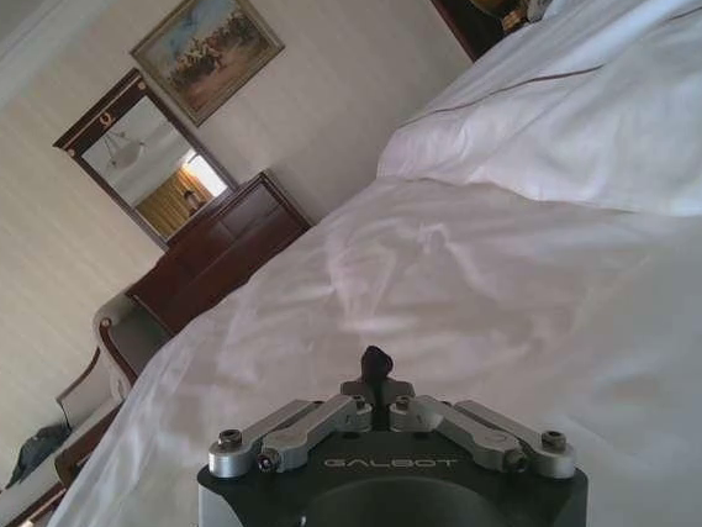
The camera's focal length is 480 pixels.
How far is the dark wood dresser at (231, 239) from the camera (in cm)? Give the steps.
Physical size: about 115.1 cm
Opposite edges: (148, 310), (284, 195)
Size in the image = sqrt((284 - 148)^2 + (310 - 195)^2) = 178 px
Depth = focal length * physical size / size in the image = 480 * 115.1 / 178 = 310.4 cm
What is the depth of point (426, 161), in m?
1.05
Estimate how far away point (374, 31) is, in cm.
321.8
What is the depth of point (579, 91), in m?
0.49
